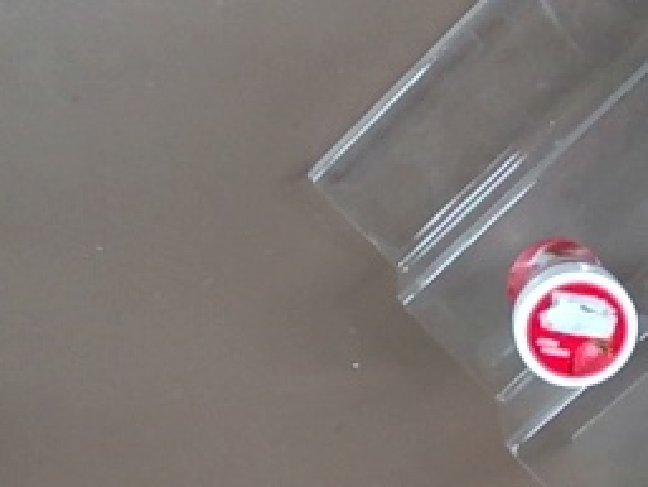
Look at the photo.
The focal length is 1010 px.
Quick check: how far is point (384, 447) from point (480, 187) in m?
0.177 meters.
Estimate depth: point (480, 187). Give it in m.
0.581 meters.
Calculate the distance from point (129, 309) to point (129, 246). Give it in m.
0.040 meters.
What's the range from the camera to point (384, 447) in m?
0.628 meters.
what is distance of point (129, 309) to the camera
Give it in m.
0.629 meters.
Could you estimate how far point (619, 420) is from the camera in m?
0.582 meters.
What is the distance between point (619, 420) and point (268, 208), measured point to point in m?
0.245 meters.
